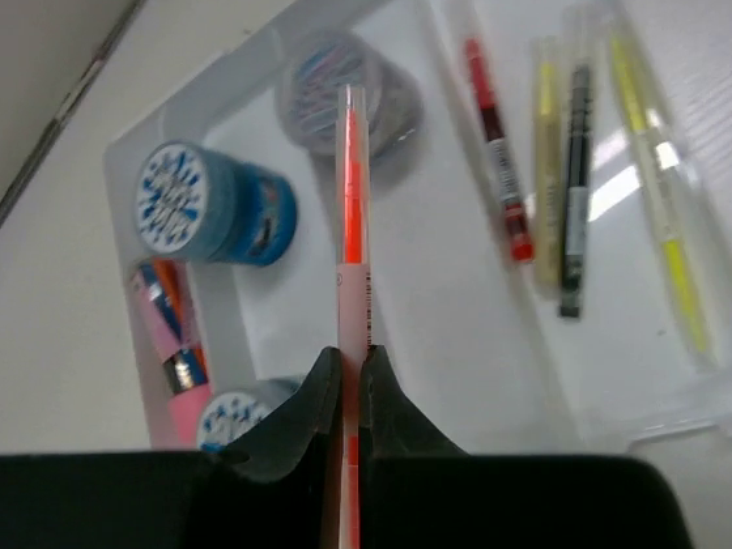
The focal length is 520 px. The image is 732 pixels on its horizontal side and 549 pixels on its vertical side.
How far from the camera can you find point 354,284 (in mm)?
138

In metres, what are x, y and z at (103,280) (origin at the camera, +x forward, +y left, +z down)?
(0.441, 0.223, 0.005)

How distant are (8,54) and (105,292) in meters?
0.22

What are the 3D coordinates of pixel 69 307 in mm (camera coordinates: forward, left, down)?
(467, 267, 30)

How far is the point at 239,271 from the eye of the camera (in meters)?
0.34

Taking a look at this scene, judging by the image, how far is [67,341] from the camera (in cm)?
46.5

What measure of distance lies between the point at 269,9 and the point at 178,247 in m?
0.19

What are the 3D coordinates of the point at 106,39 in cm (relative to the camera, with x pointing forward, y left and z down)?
(47.5, 23.5, -21.3)

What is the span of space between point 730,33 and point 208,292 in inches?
11.57

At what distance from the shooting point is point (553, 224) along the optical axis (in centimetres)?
23.6

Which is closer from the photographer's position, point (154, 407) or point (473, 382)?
point (473, 382)

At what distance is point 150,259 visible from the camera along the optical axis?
33.9cm

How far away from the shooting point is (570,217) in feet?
0.76

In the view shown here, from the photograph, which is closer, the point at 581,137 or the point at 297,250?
the point at 581,137

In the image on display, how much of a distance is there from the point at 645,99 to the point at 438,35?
0.369 ft

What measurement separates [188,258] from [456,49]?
18.0 cm

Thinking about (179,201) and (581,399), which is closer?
(581,399)

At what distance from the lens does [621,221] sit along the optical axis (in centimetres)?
22.5

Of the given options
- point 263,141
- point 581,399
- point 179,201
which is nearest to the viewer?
point 581,399

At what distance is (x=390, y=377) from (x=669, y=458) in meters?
0.16

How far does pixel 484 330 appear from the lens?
255 millimetres

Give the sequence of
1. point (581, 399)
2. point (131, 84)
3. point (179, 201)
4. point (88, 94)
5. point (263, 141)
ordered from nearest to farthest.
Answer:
point (581, 399) → point (179, 201) → point (263, 141) → point (131, 84) → point (88, 94)

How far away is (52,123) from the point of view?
515 mm
